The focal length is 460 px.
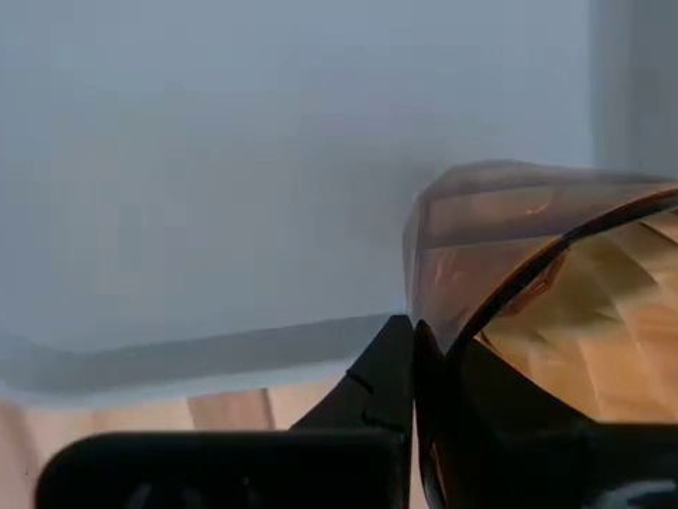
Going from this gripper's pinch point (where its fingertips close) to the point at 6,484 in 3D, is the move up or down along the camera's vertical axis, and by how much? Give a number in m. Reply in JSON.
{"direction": "down", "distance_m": 0.110}

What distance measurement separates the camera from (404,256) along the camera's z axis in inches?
8.48

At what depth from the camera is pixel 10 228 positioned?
0.751 feet

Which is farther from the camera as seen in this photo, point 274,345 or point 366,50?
point 274,345

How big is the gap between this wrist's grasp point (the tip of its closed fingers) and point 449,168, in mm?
117

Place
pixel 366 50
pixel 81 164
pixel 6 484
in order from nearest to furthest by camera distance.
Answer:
1. pixel 366 50
2. pixel 81 164
3. pixel 6 484

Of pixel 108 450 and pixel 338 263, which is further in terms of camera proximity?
pixel 338 263

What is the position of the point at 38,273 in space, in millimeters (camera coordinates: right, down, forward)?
(-145, 9, 233)

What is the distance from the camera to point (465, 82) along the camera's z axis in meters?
0.195

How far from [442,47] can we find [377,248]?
92 mm

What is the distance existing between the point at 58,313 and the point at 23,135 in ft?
0.280

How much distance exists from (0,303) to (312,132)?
6.92 inches

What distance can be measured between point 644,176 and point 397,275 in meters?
0.119

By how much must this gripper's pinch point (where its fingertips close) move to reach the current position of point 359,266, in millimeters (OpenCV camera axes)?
(-9, -13, 112)

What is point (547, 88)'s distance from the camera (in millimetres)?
194

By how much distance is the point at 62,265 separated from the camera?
0.231 m

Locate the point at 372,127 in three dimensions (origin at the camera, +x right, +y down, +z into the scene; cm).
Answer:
(1.5, -5.6, 20.3)

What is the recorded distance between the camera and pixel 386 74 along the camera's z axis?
0.646 feet

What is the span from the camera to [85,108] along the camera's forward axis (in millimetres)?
212

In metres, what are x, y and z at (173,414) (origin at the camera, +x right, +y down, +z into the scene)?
(-0.087, 0.085, 0.250)

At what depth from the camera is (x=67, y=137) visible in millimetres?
216

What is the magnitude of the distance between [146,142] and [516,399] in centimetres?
20.0

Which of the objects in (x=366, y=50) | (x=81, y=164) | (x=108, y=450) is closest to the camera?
(x=108, y=450)

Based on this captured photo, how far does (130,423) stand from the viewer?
25.4 cm

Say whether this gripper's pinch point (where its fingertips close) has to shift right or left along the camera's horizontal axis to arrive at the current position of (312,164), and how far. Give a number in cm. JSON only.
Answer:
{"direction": "left", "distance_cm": 3.1}

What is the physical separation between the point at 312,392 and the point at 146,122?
0.496 feet

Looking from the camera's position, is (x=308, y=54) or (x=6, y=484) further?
(x=6, y=484)
